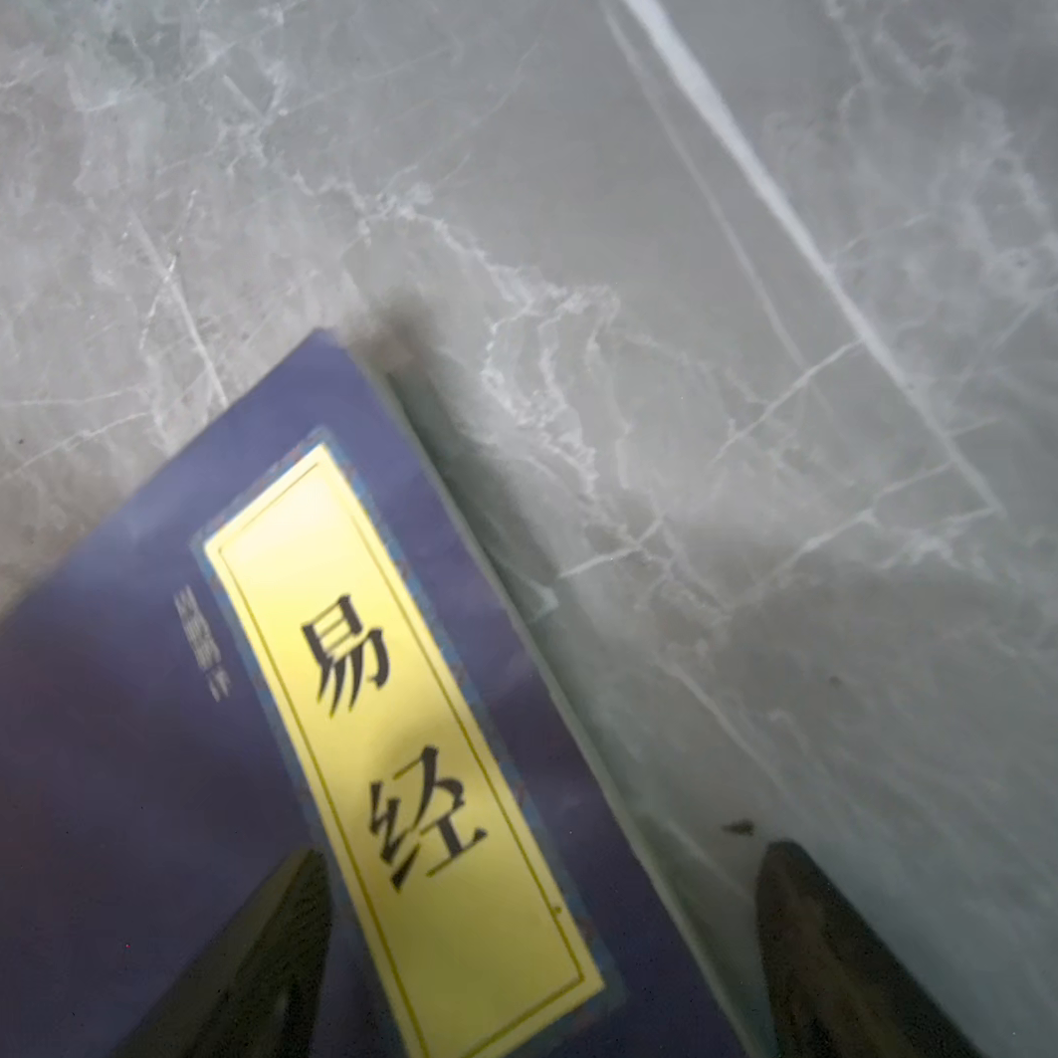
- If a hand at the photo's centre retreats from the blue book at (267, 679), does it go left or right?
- right
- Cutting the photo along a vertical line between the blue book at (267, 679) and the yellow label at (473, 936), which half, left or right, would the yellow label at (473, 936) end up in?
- right
